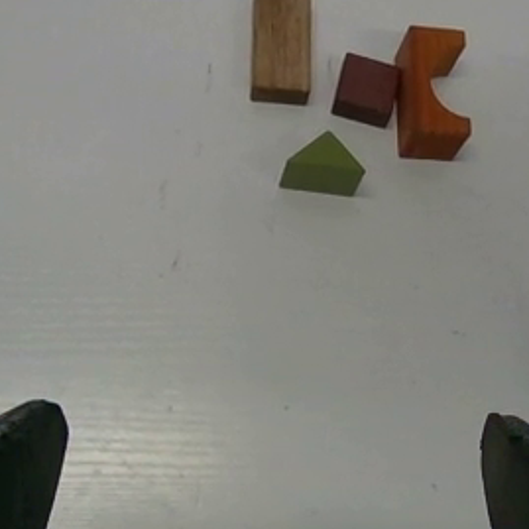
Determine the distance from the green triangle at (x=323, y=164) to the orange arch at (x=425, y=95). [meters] 0.066 meters.
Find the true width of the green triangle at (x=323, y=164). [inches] 1.4 inches.
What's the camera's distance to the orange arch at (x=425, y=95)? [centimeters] 38.1 centimeters.
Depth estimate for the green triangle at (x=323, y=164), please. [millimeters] 364 millimeters.
